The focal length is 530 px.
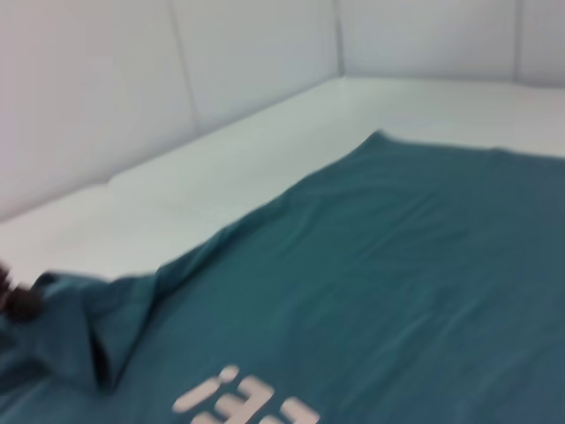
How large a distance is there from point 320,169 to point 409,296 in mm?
297

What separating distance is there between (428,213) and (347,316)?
0.184 metres

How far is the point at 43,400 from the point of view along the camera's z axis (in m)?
0.414

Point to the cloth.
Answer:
(397, 265)

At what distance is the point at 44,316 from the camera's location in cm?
43.1

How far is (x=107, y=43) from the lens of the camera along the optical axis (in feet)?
2.719

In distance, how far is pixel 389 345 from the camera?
398 mm

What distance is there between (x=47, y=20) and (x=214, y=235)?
1.409 feet

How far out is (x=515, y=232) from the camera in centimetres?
50.5

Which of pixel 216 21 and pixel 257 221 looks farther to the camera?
pixel 216 21

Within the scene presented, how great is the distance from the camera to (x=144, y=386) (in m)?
0.408

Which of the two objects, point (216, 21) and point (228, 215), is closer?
point (228, 215)

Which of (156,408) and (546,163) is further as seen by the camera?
(546,163)

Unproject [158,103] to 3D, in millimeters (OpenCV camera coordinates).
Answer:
(-219, -187, 911)

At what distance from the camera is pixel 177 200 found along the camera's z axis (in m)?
0.731

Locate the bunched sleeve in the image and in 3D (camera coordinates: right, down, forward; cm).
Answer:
[79, 327], at (-16.8, 9.1, 43.5)

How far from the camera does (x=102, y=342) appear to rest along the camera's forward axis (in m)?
0.447

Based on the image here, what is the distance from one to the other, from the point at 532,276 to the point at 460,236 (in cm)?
8.6

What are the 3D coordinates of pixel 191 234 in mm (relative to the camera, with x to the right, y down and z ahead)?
(-114, 24, 629)
